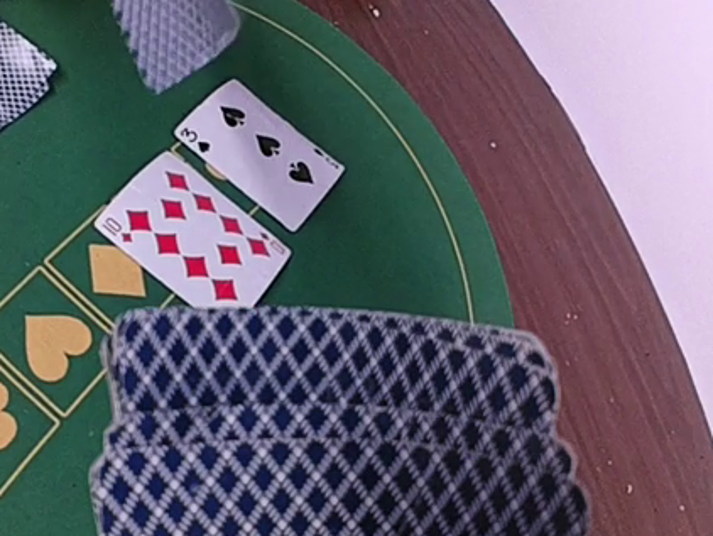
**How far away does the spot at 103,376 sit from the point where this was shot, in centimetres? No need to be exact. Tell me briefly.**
In camera coordinates, the spot at 103,376 has a depth of 23 cm.

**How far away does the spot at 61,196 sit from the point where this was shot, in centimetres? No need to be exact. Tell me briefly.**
In camera coordinates, the spot at 61,196 has a depth of 25 cm.

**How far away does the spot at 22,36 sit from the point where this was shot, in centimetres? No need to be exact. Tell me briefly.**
In camera coordinates, the spot at 22,36 has a depth of 26 cm.

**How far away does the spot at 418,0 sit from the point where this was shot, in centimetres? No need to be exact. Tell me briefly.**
In camera coordinates, the spot at 418,0 has a depth of 46 cm.

